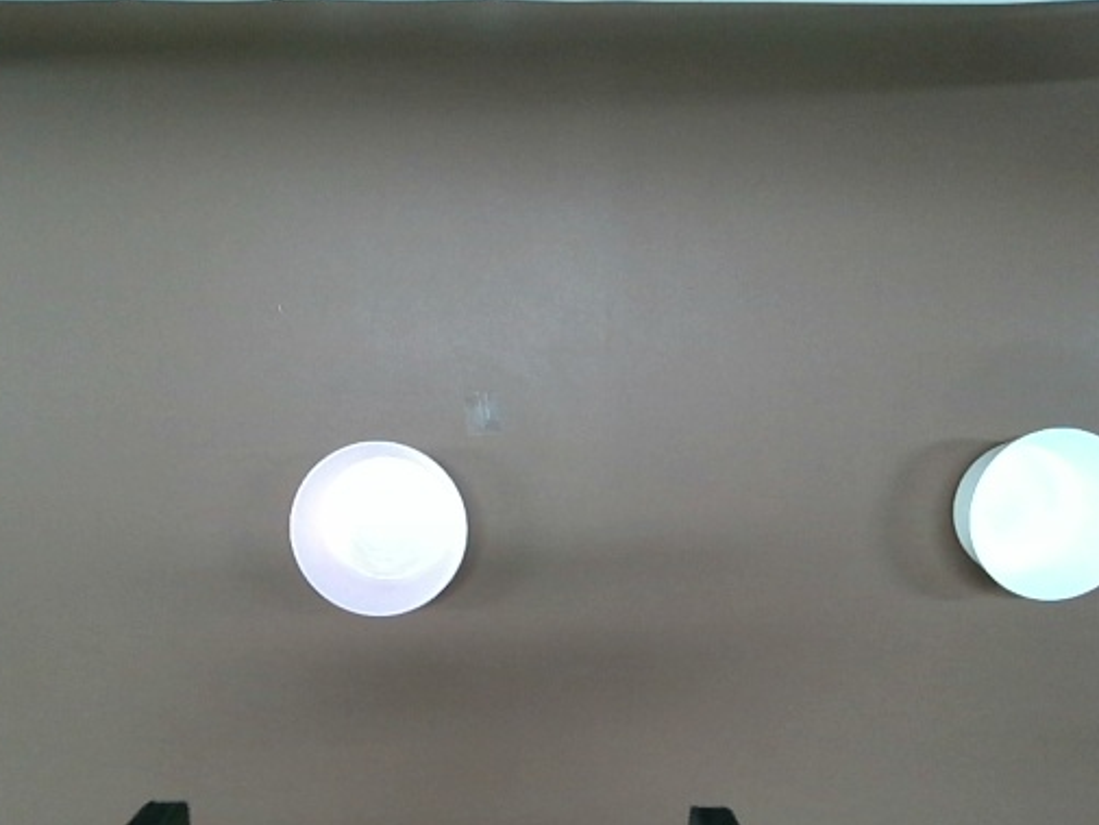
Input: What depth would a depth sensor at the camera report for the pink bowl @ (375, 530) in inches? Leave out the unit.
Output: 24
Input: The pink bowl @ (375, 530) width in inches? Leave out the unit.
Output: 5
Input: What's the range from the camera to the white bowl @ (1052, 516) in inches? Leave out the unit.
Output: 24
